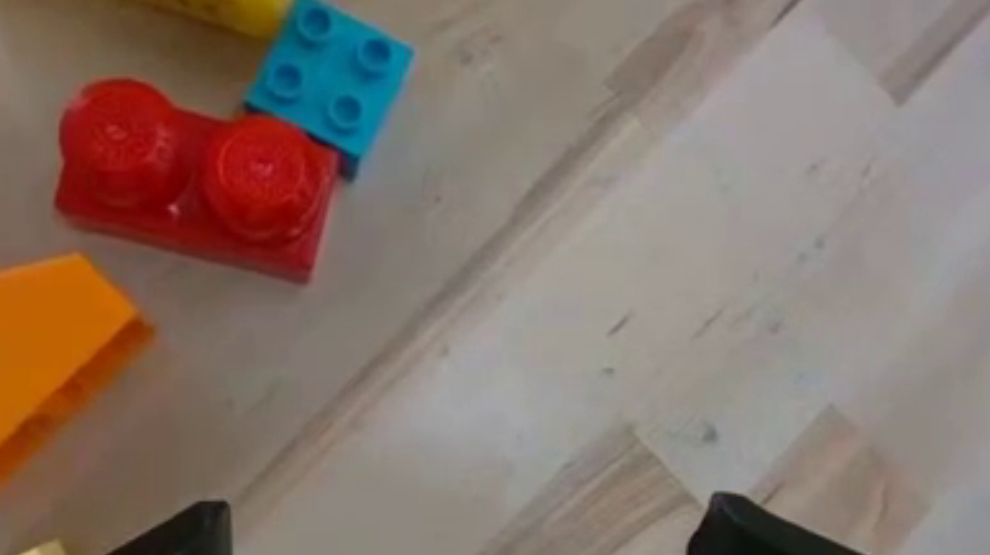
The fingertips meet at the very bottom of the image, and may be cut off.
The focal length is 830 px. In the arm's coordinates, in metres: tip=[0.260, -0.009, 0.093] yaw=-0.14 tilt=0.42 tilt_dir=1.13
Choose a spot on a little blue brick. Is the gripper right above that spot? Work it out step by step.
Little blue brick: pixel (331, 75)
Going straight down, the gripper lands at: (372, 480)
Offset right in the picture ≈ -0.012 m
Offset up in the picture ≈ 0.099 m
Picture right, in the arm's axes = (cos(yaw), sin(yaw)) = (cos(-0.14), sin(-0.14)) = (0.990, -0.140)
Picture up, in the arm's axes = (-sin(yaw), cos(yaw)) = (0.140, 0.990)
Move = offset right · picture right + offset up · picture up = -0.012 · (0.990, -0.140) + 0.099 · (0.140, 0.990) = (0.002, 0.100) m
Target = tip + move = (0.260, -0.009) + (0.002, 0.100) = (0.262, 0.091) m
Length of the move = √(0.002² + 0.100²) = 0.100 m
Lined up (within 0.02 m)? 0.100 ≥ 0.02, so no
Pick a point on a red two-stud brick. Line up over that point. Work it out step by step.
Red two-stud brick: pixel (195, 170)
Going straight down, the gripper lands at: (372, 480)
Offset right in the picture ≈ -0.042 m
Offset up in the picture ≈ 0.072 m
Picture right, in the arm's axes = (cos(yaw), sin(yaw)) = (cos(-0.14), sin(-0.14)) = (0.990, -0.140)
Picture up, in the arm's axes = (-sin(yaw), cos(yaw)) = (0.140, 0.990)
Move = offset right · picture right + offset up · picture up = -0.042 · (0.990, -0.140) + 0.072 · (0.140, 0.990) = (-0.032, 0.077) m
Target = tip + move = (0.260, -0.009) + (-0.032, 0.077) = (0.228, 0.068) m
Length of the move = √((-0.032)² + 0.077²) = 0.083 m
Lined up already (within 0.02 m)? 0.083 ≥ 0.02, so no
